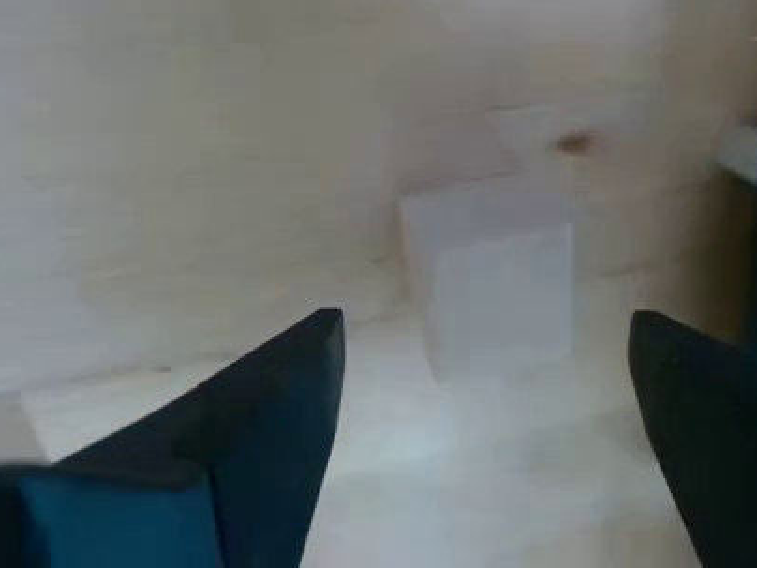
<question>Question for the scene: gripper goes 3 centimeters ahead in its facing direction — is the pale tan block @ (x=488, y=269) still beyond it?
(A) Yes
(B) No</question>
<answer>(B) No</answer>
